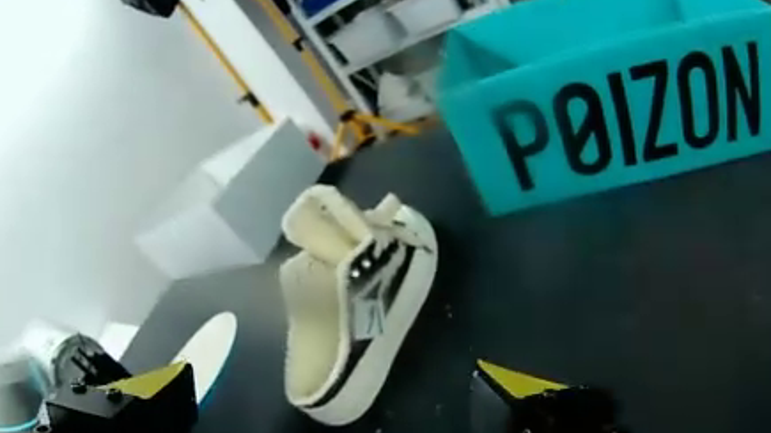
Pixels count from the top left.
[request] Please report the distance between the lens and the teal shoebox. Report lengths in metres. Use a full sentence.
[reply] The teal shoebox lies at roughly 0.238 meters from the camera.
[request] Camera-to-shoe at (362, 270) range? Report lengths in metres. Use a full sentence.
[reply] The shoe at (362, 270) is at a depth of 0.331 meters.
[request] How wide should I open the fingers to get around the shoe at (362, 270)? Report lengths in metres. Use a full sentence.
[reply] The true width of the shoe at (362, 270) is 0.128 meters.
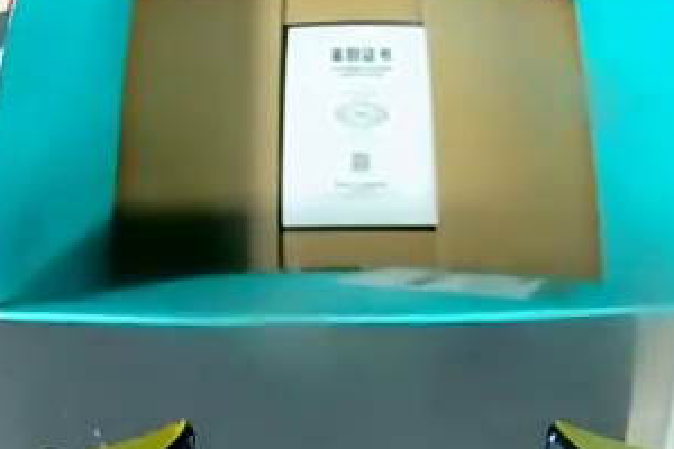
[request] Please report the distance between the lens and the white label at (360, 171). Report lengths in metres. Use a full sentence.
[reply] The white label at (360, 171) lies at roughly 0.346 meters from the camera.
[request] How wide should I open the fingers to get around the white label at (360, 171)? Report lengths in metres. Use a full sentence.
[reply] The true width of the white label at (360, 171) is 0.112 meters.
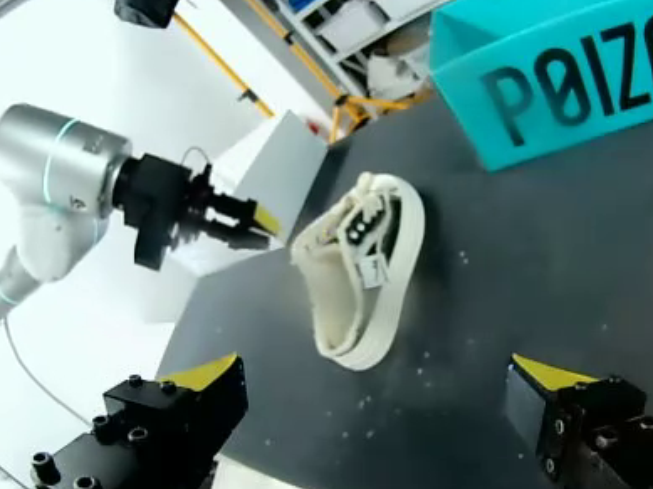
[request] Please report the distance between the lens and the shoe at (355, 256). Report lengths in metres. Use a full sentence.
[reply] The shoe at (355, 256) lies at roughly 0.368 meters from the camera.
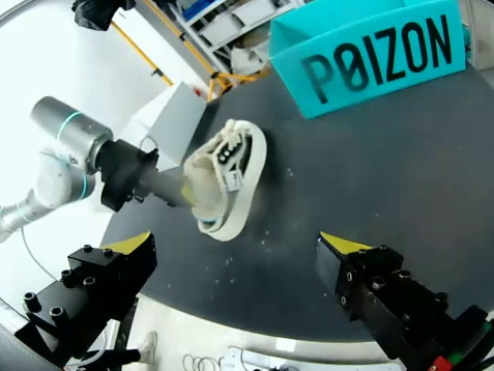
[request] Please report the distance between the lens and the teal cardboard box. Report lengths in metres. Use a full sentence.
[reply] The teal cardboard box lies at roughly 0.263 meters from the camera.
